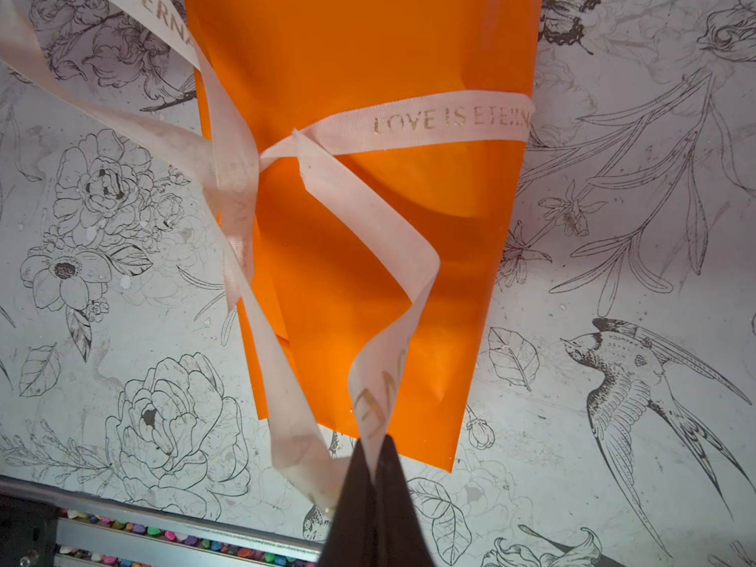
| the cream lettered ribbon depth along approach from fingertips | 13.4 cm. |
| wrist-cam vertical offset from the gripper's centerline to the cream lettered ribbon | 7.1 cm up. |
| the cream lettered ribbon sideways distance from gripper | 4.8 cm right. |
